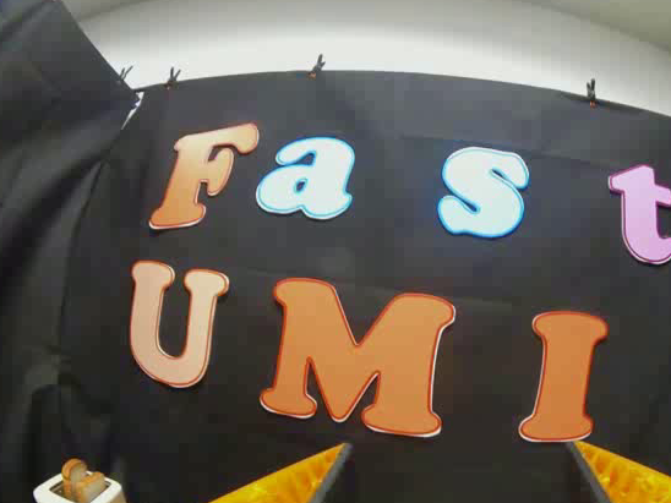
Question: Compared with the spot at 538,88, is the spot at 642,328 farther from the camera? Reply YES or NO.
Answer: NO

Question: What depth would a depth sensor at the camera report for the spot at 360,380? Roughly is fine.
Answer: 72 cm

Question: Find the depth of the spot at 217,375. Roughly is fine.
Answer: 81 cm

Question: Can you tell if the spot at 571,10 is more than 300 cm away from the camera? Reply YES or NO.
Answer: NO

